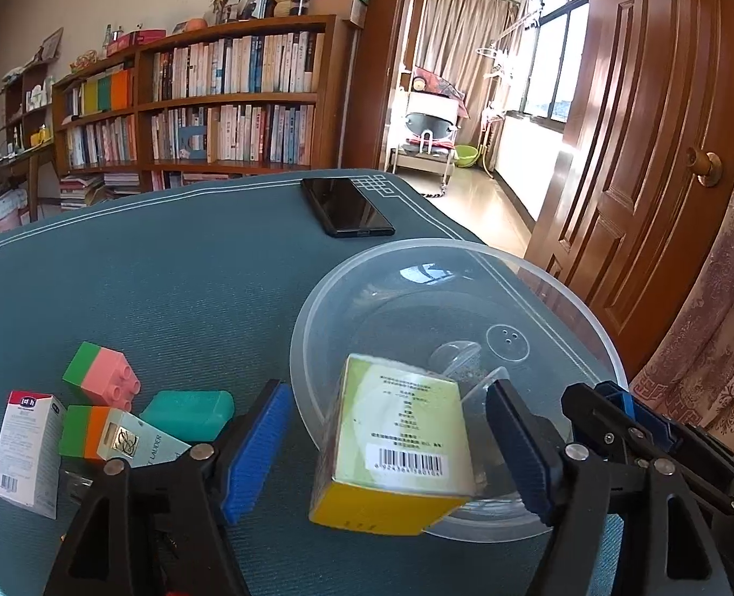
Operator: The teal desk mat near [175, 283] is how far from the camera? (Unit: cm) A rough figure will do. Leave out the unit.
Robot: 26
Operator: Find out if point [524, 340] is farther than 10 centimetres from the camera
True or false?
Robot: True
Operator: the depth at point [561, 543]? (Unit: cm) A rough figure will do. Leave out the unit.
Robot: 4
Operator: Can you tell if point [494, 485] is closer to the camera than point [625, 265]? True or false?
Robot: True
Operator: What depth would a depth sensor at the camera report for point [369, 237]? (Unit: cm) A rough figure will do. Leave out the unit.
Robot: 35
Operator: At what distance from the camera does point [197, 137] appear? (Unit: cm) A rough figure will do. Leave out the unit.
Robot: 102
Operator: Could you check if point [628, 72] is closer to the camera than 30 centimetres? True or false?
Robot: False
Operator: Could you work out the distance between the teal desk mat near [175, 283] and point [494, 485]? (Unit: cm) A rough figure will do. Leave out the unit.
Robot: 28
